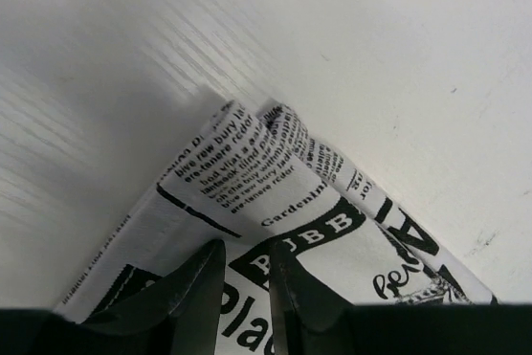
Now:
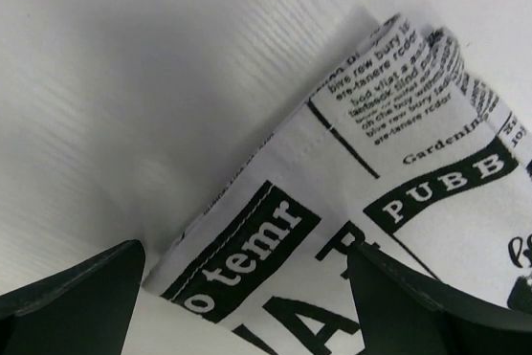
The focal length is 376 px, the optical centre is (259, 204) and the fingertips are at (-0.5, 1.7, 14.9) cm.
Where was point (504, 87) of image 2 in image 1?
[348, 147]
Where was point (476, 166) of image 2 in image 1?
[328, 223]
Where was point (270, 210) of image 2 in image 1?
[135, 292]
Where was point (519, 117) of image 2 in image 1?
[365, 172]
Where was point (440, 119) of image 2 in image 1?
[288, 187]
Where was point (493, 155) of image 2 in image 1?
[341, 214]
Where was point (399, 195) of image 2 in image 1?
[265, 250]
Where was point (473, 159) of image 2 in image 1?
[324, 218]
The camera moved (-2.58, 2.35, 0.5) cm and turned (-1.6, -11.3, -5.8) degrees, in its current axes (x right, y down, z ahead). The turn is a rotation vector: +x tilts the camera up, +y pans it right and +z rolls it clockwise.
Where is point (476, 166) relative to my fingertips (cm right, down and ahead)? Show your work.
In image 1: (328, 223)
Lens distortion: small
Without the rotation = (328, 223) rotated by (1.6, 11.3, 5.8) degrees = (406, 224)
Disparity in x = 406 − 476 = -70 px
Pixels from centre = 406 − 259 = 147 px
Depth = (focal length × move right − pixels from centre × move ahead) ÷ disparity = (376 × (-2.58) − 147 × 0.5) ÷ (-70) = (-970.08 − 73.5) ÷ (-70) = -1043.58 ÷ (-70) = 14.9 cm
Right of the camera = (x − centre x) × depth ÷ focal length = (476 − 259) × 14.9 ÷ 376 = 8.6 cm
Down from the camera = (y − centre y) × depth ÷ focal length = (166 − 204) × 14.9 ÷ 376 = -1.5 cm
From the fingertips = (right, down, depth) − fingertips = (8.6, -1.5, 14.9) − (-0.5, 1.7, 14.9) = (9.1, -3.2, 0.0) cm
Would the fingertips close on that exact spot? no
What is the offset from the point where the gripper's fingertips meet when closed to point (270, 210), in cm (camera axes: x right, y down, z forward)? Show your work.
In image 1: (135, 292)
Lens distortion: small
Without the rotation = (135, 292) rotated by (1.6, 11.3, 5.8) degrees = (206, 269)
Disparity in x = 206 − 270 = -64 px
Pixels from centre = 206 − 259 = -53 px
Depth = (focal length × move right − pixels from centre × move ahead) ÷ disparity = (376 × (-2.58) − (-53) × 0.5) ÷ (-64) = (-970.08 − (-26.5)) ÷ (-64) = -943.58 ÷ (-64) = 14.7 cm
Right of the camera = (x − centre x) × depth ÷ focal length = (270 − 259) × 14.7 ÷ 376 = 0.4 cm
Down from the camera = (y − centre y) × depth ÷ focal length = (210 − 204) × 14.7 ÷ 376 = 0.2 cm
From the fingertips = (right, down, depth) − fingertips = (0.4, 0.2, 14.7) − (-0.5, 1.7, 14.9) = (0.9, -1.5, -0.2) cm
Would the fingertips close on that exact spot? maybe
